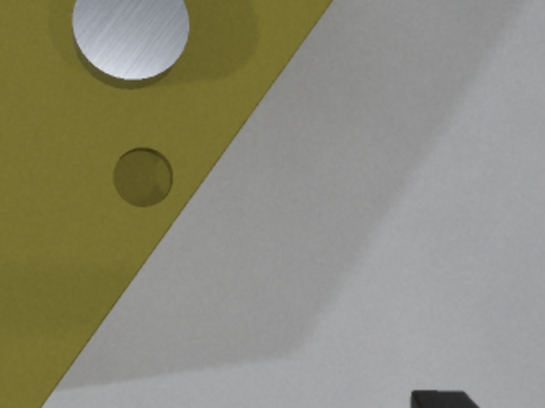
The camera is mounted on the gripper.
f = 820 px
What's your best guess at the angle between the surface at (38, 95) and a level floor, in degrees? 0
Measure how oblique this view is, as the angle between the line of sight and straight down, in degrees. 14
